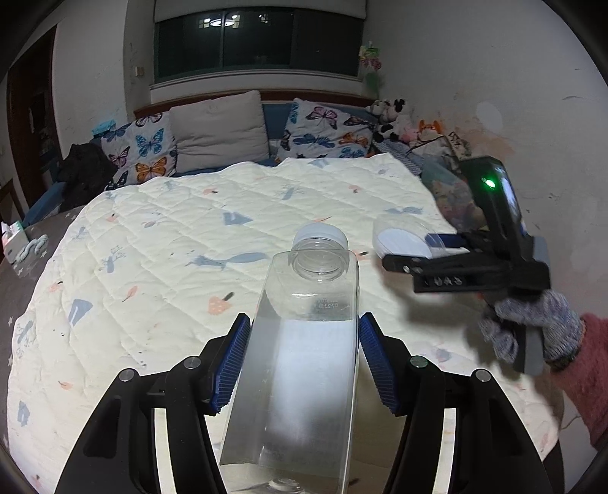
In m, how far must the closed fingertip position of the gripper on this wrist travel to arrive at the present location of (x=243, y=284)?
0.144

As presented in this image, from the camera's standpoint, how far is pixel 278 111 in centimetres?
131.0

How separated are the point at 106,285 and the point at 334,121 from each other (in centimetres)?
151.1

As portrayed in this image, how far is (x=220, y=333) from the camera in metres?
0.211

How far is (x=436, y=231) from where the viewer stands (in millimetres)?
365

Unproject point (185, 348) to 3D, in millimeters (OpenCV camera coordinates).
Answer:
(-114, 87, 195)

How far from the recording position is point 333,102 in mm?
1578

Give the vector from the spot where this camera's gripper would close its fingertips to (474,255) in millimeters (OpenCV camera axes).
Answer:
(135, -37, 18)

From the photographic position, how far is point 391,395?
0.216 ft

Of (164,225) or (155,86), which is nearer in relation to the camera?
(164,225)

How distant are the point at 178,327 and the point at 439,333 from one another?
0.283m

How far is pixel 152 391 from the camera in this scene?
61 millimetres

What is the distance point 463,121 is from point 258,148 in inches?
49.51

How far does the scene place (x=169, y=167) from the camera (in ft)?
3.996

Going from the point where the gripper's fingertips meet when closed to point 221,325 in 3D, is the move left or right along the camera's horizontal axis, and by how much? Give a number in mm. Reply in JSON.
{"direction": "left", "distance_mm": 82}

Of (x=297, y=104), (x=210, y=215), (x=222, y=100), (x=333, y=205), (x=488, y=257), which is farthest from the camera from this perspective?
(x=297, y=104)

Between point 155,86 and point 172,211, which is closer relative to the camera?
point 172,211

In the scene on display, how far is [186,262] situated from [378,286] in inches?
9.52

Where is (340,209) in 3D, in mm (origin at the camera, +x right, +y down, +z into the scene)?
(62, -82, 385)

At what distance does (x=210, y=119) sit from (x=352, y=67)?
1.656 m

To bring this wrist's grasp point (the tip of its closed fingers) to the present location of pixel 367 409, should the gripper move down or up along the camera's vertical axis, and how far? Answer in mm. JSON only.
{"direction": "down", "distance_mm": 95}

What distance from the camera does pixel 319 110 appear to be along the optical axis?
1296 millimetres

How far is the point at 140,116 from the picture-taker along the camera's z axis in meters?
1.253

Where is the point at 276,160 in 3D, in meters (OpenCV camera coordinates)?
(-0.170, -0.626, 1.388)

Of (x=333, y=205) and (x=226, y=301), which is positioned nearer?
(x=226, y=301)

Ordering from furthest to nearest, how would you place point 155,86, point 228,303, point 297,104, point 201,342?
1. point 155,86
2. point 297,104
3. point 228,303
4. point 201,342

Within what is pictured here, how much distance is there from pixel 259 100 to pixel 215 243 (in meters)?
1.327
